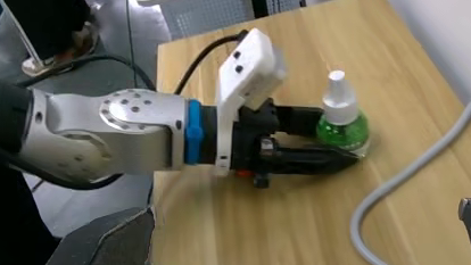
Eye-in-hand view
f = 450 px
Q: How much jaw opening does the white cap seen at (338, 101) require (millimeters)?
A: 27 mm
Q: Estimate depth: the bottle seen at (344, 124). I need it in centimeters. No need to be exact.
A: 39 cm
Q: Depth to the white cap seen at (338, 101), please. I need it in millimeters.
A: 376 mm
